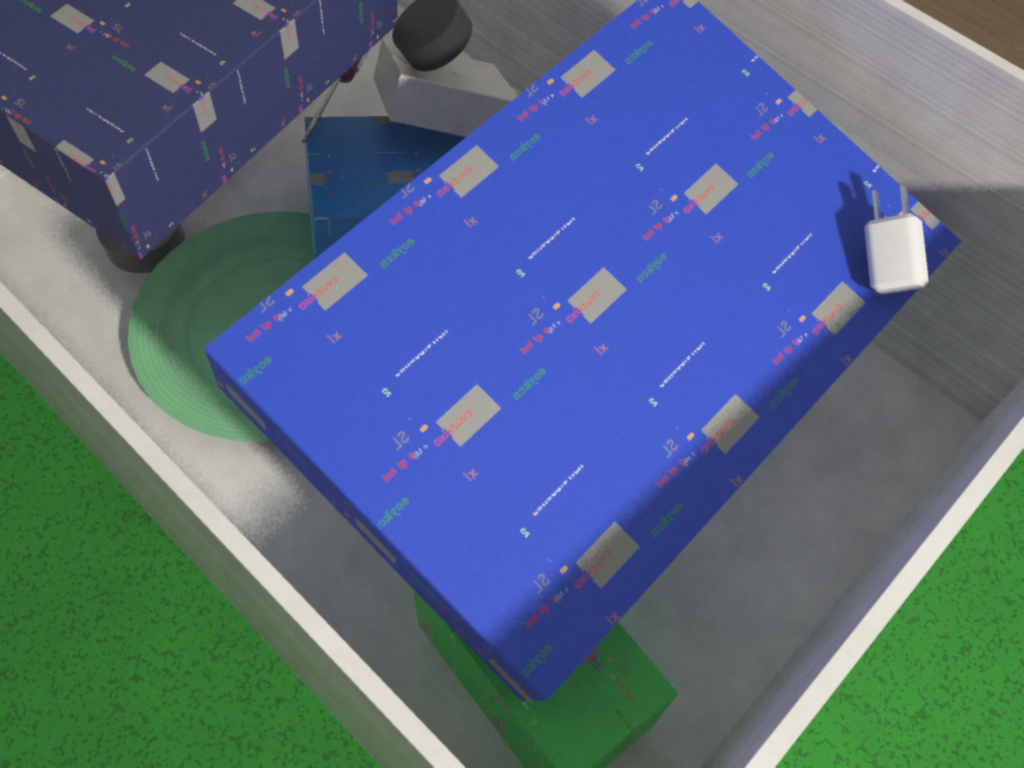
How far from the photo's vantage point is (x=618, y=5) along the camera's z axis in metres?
0.61

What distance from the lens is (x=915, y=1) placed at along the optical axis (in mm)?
2026

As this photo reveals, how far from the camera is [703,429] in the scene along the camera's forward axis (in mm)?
442

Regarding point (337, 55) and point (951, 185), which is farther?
point (337, 55)

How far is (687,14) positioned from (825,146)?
3.86 inches

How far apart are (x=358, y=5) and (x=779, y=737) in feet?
1.41

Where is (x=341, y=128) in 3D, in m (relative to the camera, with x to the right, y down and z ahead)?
(-0.107, -0.161, 0.625)

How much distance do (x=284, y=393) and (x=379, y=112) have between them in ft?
1.22

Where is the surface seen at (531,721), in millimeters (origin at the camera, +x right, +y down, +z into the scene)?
(9, 150, 441)

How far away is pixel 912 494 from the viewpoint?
0.59 meters

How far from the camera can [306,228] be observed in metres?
0.66

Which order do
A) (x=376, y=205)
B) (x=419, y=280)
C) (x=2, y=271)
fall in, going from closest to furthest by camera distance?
(x=419, y=280) → (x=376, y=205) → (x=2, y=271)

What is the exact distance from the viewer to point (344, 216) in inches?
22.97

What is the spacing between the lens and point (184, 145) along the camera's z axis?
0.48 meters

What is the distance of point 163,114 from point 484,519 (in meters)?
0.24

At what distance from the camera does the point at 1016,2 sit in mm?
2036

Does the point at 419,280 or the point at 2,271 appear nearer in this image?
the point at 419,280

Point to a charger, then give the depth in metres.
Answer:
(895,250), 0.459 metres
